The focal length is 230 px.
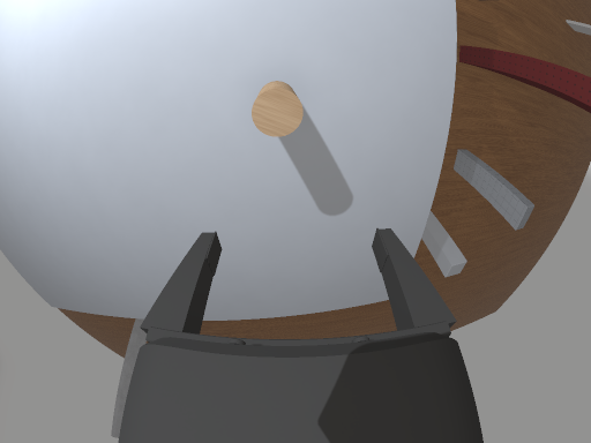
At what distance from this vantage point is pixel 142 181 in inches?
11.76

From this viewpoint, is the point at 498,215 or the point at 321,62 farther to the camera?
the point at 498,215

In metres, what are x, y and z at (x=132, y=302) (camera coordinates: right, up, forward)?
(-0.459, -0.229, 0.512)

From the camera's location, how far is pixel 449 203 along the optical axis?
155.7cm

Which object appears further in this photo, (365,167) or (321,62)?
(365,167)

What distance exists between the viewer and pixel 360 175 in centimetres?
32.7

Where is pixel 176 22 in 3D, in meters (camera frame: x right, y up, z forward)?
(-0.137, 0.229, 0.171)

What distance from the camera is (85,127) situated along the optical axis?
22.6cm

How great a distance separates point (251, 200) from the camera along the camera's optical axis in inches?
13.37

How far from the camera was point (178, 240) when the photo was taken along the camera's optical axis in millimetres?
379

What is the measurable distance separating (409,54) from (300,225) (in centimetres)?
30.3

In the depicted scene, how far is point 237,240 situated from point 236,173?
12.8cm

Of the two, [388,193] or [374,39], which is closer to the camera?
[374,39]

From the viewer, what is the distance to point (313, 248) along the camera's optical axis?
415 mm

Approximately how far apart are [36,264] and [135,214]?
59.2 centimetres

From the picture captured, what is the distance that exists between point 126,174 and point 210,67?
0.207 metres

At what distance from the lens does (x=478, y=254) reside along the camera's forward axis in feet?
6.789

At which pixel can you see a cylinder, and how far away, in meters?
(277, 110), 0.183 meters
